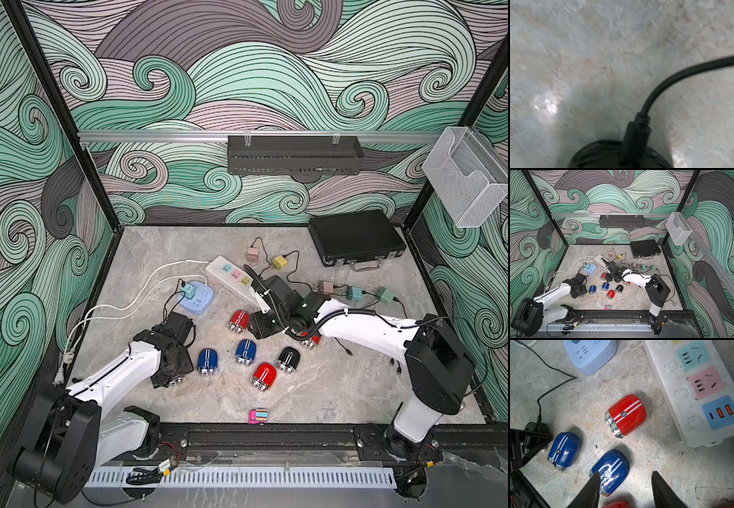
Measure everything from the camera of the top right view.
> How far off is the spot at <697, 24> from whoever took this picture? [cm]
7.4
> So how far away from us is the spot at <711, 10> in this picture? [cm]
7.3
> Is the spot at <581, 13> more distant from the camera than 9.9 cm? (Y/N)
N
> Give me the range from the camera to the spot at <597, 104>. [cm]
8.0
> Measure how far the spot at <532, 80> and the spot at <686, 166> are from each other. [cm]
8.9
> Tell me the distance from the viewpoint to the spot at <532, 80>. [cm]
7.5
